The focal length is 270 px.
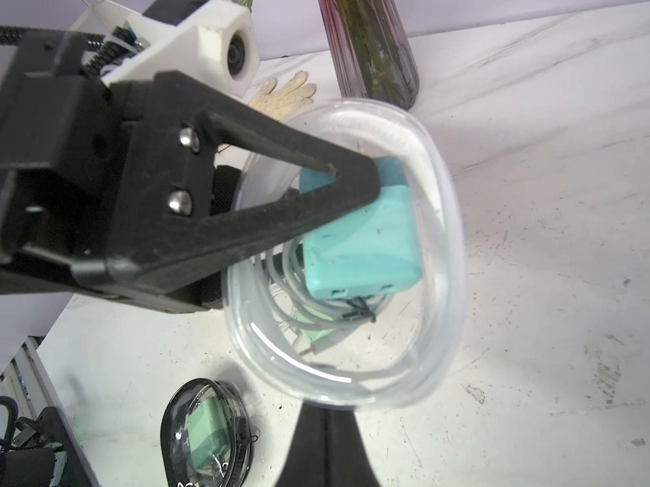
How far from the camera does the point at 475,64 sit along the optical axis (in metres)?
0.357

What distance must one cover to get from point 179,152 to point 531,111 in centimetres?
36.4

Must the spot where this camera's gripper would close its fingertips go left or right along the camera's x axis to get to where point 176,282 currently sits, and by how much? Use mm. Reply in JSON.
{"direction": "left", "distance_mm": 44}

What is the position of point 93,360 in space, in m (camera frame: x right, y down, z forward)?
(-0.369, 0.174, 0.435)

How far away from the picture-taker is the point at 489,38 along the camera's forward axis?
0.364 m

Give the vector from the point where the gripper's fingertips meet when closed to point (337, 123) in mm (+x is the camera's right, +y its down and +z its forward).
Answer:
(5, -96, 19)

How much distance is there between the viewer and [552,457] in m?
0.190

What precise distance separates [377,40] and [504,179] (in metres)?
0.196

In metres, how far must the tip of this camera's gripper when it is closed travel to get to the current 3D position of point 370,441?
0.183

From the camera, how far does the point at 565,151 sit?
267 millimetres

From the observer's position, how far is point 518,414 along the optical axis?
0.675 feet

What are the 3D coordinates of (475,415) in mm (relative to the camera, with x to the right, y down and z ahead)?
(117, 125, 216)

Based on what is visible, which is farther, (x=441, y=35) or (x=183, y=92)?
(x=441, y=35)

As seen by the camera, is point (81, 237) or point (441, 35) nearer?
point (81, 237)

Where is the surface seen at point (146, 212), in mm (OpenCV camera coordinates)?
(-47, -8, 71)

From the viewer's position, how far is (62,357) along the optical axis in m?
0.474

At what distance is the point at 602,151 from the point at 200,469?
0.469 meters

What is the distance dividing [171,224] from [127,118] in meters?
0.039

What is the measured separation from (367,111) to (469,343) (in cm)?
21.0

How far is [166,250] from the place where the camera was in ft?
0.233

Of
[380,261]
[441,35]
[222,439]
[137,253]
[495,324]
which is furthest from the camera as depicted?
[441,35]

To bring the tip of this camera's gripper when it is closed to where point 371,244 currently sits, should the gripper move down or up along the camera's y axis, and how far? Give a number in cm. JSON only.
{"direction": "up", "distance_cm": 4.8}

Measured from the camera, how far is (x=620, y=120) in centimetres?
25.8

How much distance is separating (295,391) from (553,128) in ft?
1.143

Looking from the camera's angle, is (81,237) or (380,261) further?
(380,261)

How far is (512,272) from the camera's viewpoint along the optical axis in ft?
0.804

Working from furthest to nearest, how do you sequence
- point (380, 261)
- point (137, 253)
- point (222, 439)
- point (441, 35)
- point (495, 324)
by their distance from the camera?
point (441, 35) > point (222, 439) > point (495, 324) > point (380, 261) > point (137, 253)
